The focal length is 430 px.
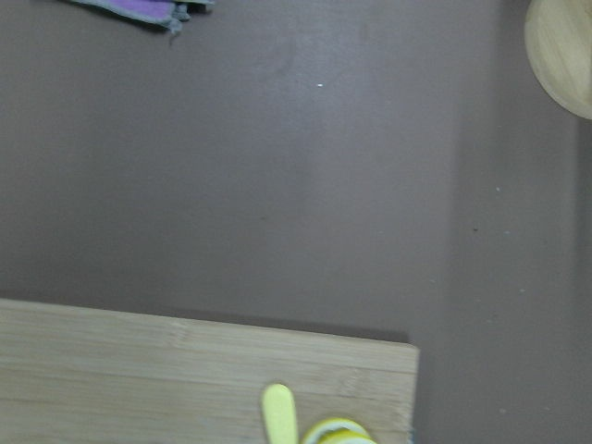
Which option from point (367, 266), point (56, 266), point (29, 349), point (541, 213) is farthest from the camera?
point (541, 213)

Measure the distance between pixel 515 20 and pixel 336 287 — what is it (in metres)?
0.305

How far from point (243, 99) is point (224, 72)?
27mm

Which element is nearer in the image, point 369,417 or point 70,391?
point 70,391

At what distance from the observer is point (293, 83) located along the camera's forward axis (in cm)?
35.7

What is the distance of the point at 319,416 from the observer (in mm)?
318

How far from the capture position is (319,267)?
34.6 centimetres

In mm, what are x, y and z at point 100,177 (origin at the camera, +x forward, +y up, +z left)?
(322, 33, 148)

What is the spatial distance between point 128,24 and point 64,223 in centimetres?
16.3

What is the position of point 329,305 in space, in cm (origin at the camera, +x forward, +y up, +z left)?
(34.4, -6.8, -2.6)

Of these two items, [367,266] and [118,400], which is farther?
[367,266]

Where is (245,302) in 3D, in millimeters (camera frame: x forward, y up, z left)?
(333, -64, 40)

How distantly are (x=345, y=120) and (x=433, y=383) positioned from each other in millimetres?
231

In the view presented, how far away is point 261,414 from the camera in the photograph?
1.022 ft

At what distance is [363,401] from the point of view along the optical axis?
1.066ft

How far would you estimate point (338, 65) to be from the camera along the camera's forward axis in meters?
0.366

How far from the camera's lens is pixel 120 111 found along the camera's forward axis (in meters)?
0.330

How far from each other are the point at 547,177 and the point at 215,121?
0.301 m

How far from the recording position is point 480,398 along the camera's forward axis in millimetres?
360

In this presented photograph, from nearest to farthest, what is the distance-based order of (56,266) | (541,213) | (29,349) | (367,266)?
(29,349) → (56,266) → (367,266) → (541,213)

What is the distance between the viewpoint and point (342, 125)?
0.361 meters

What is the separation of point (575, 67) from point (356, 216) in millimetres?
246

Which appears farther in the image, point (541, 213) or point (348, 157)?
point (541, 213)
